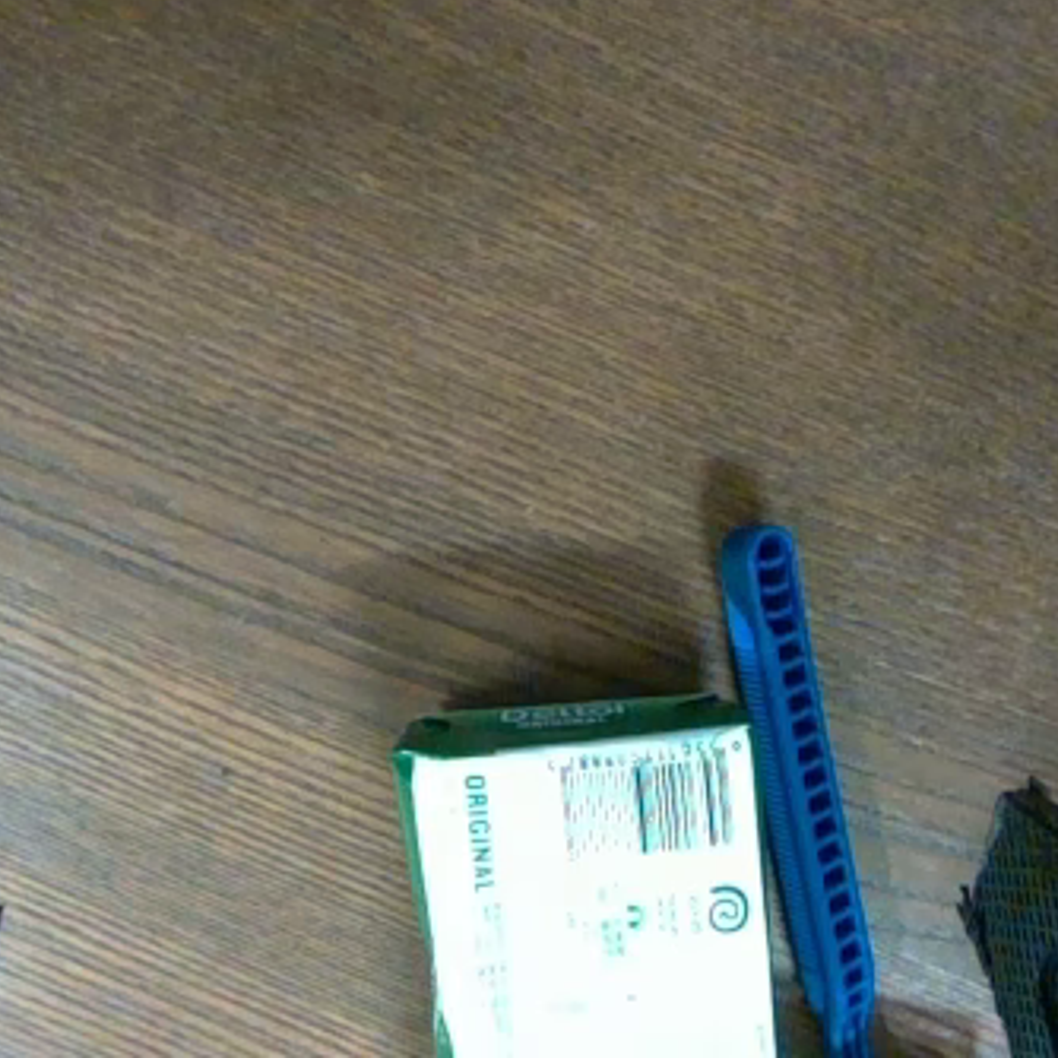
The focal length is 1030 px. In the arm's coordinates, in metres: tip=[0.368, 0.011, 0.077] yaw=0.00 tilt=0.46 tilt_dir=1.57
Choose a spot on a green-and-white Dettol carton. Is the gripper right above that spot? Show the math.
Green-and-white Dettol carton: pixel (584, 837)
Where the gripper would land: (486, 680)
Gap right in the image ≈ 0.015 m
Gap up in the image ≈ -0.018 m
Image right, in the arm's axes = (cos(yaw), sin(yaw)) = (cos(0.00), sin(0.00)) = (1.000, 0.000)
Image up, in the arm's axes = (-sin(yaw), cos(yaw)) = (0.000, 1.000)
Move = gap right × image right + gap up × image up = 0.015 × (1.000, 0.000) + (-0.018) × (0.000, 1.000) = (0.015, -0.018) m
Goal = tip + move = (0.368, 0.011) + (0.015, -0.018) = (0.383, -0.007) m
Length of the move = √(0.015² + (-0.018)²) = 0.023 m
Lined up (within 0.02 m)? 0.023 ≥ 0.02, so no
